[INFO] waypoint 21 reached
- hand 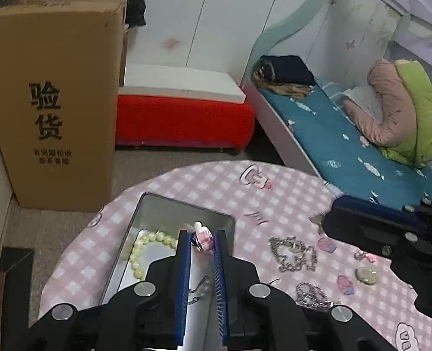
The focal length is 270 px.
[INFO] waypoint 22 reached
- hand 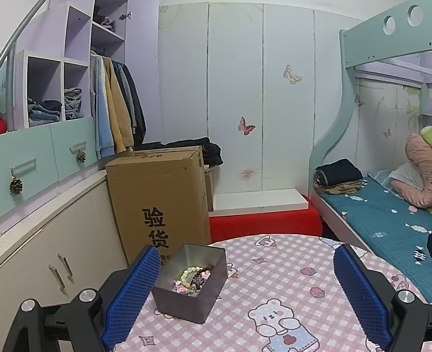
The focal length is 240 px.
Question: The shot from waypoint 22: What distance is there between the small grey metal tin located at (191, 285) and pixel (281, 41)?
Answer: 1697 mm

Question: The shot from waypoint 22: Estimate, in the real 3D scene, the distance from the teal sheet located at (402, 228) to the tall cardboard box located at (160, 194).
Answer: 1263 mm

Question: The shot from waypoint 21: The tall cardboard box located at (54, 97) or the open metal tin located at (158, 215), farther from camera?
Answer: The tall cardboard box

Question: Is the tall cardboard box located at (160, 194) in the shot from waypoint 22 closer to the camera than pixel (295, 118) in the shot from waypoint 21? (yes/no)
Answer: Yes

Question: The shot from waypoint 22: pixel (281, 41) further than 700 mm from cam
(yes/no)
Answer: Yes

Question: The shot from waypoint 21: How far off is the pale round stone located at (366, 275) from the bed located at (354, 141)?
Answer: 1185 mm

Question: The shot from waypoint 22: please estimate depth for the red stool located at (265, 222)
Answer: 1503 mm

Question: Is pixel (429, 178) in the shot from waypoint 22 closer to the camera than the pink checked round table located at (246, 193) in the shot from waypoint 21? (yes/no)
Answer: No

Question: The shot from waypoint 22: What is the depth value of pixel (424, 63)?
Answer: 1372 mm

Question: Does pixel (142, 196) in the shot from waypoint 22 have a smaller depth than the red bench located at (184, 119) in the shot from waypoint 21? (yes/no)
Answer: Yes

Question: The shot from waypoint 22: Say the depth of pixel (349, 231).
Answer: 1134 mm

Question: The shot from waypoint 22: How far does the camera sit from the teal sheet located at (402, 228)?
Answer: 973 mm

